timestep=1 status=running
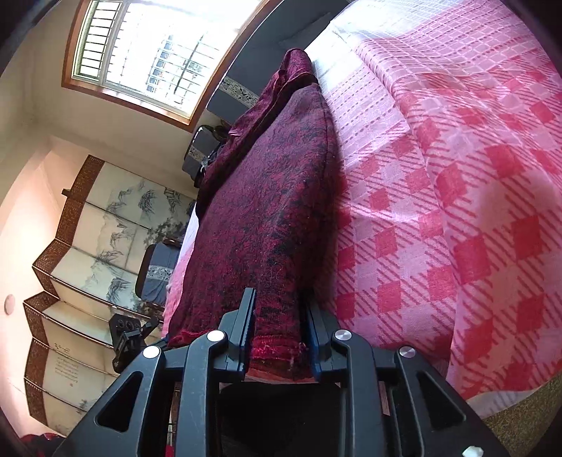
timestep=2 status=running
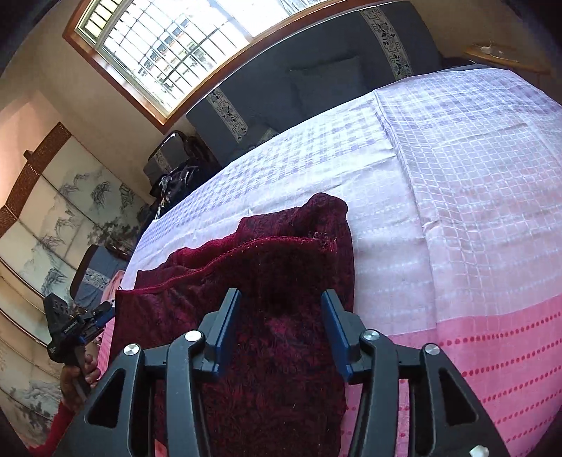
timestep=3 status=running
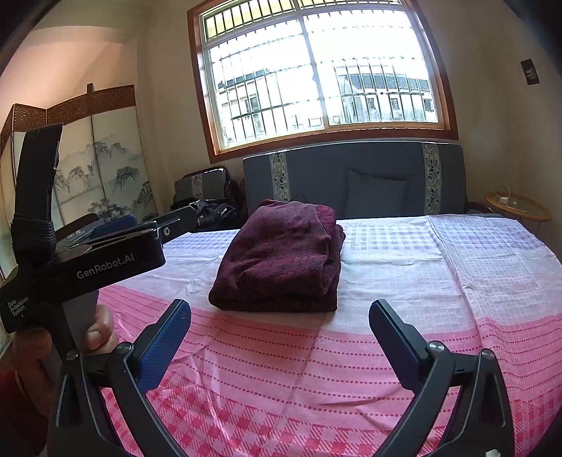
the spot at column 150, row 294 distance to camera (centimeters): 46.1
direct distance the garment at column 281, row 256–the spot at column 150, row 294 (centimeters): 35.7
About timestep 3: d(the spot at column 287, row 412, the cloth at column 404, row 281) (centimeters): 29.5
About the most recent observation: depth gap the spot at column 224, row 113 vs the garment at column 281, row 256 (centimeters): 140.1
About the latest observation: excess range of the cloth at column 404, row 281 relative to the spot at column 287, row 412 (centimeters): 16.6
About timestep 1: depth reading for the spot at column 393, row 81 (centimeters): 9.5
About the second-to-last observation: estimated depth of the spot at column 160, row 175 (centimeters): 155.9
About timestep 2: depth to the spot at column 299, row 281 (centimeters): 15.2
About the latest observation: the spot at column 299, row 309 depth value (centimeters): 32.1
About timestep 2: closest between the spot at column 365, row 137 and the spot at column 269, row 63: spot at column 365, row 137
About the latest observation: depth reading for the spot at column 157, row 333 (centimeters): 7.5
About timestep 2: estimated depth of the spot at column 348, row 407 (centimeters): 11.2
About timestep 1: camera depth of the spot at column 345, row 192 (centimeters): 13.1
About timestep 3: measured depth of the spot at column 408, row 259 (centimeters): 40.5
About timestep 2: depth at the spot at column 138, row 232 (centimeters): 180.2
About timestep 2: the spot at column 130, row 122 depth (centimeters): 130.9
